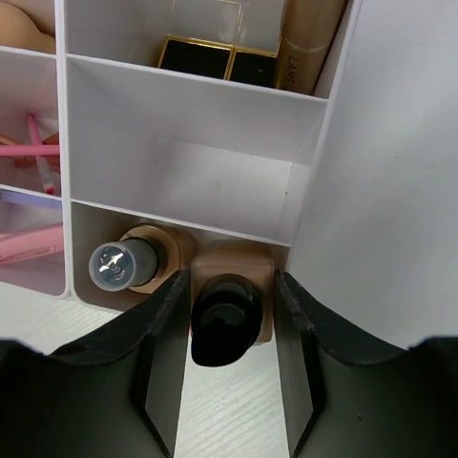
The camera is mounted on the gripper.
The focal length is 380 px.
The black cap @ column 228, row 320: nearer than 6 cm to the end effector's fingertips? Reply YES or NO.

YES

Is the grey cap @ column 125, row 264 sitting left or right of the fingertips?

left

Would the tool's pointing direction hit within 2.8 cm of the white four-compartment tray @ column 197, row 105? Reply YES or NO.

NO

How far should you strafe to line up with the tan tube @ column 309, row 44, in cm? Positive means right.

+2.8

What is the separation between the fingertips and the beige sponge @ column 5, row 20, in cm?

17.4

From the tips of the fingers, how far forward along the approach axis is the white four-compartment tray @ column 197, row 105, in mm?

57

